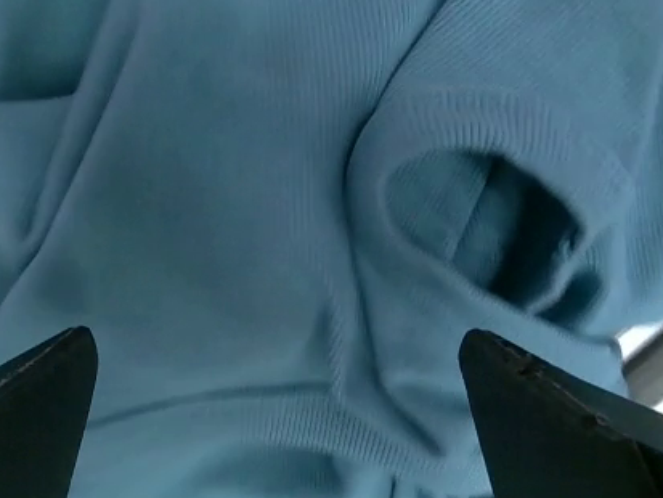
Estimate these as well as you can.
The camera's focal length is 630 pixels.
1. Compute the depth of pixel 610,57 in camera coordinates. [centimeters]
15.7 centimeters.
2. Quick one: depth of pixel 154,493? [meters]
0.193 meters.
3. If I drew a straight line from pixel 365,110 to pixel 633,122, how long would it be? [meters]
0.066 meters.
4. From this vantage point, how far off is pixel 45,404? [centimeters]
11.7 centimeters.
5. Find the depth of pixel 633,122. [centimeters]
15.7 centimeters.
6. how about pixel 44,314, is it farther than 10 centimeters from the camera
Yes.
